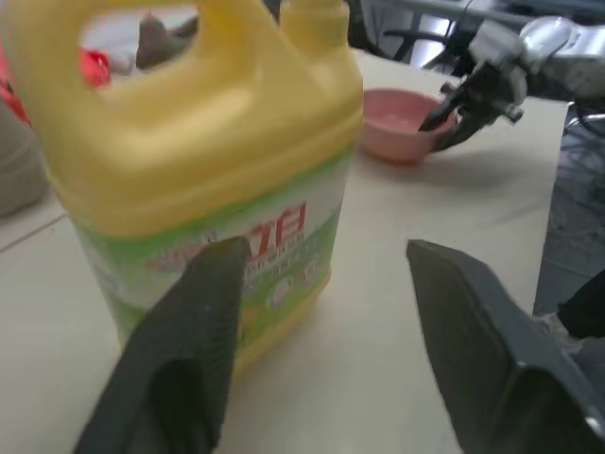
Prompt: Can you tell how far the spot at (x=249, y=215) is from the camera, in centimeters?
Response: Roughly 14.0 centimeters.

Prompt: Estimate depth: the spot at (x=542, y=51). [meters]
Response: 0.367 meters.

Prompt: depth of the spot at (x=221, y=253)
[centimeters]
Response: Looks like 9.1 centimeters.

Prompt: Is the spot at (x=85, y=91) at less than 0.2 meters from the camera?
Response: Yes.

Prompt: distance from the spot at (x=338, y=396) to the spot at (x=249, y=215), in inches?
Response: 5.3 inches or so.

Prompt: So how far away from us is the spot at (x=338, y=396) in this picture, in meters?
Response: Around 0.216 meters.

